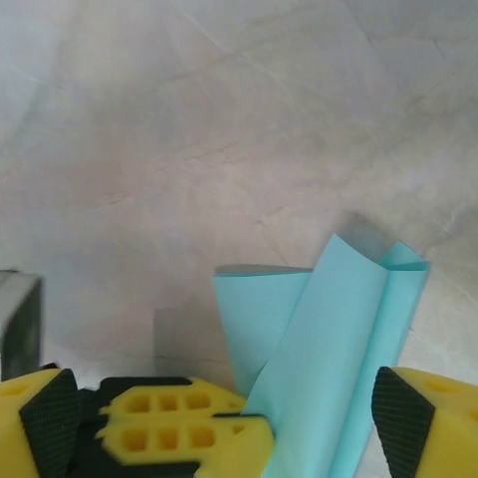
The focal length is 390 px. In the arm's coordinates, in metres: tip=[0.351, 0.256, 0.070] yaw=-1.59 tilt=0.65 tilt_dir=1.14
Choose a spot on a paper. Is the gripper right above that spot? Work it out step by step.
Paper: pixel (311, 334)
Going straight down, the gripper lands at: (315, 311)
Gap right in the picture ≈ -0.001 m
Gap up in the picture ≈ -0.009 m
Picture right, in the arm's axes = (cos(yaw), sin(yaw)) = (cos(-1.59), sin(-1.59)) = (-0.019, -1.000)
Picture up, in the arm's axes = (-sin(yaw), cos(yaw)) = (1.000, -0.019)
Move = gap right × picture right + gap up × picture up = -0.001 × (-0.019, -1.000) + (-0.009) × (1.000, -0.019) = (-0.009, 0.001) m
Target = tip + move = (0.351, 0.256) + (-0.009, 0.001) = (0.342, 0.257) m
Length of the move = √((-0.009)² + 0.001²) = 0.009 m
Lined up (within 0.02 m)? 0.009 < 0.02, so yes
